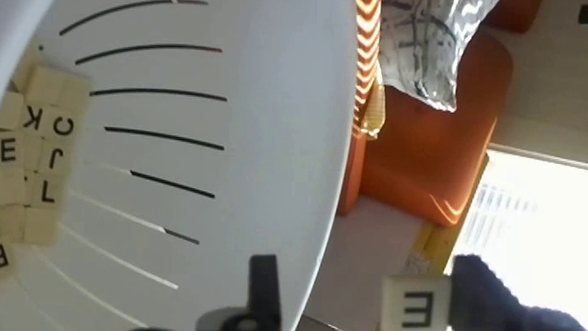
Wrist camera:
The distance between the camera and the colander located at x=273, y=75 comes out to 12 in.
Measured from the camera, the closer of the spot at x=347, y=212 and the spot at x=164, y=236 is the spot at x=164, y=236.
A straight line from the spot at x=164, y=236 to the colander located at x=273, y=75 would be 5 in long.
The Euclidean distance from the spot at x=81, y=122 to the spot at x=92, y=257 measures 3 in.
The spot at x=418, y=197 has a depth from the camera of 58 in.
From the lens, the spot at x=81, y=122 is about 13 in away.
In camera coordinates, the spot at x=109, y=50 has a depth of 13 in.
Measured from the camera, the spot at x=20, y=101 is 12 in away.
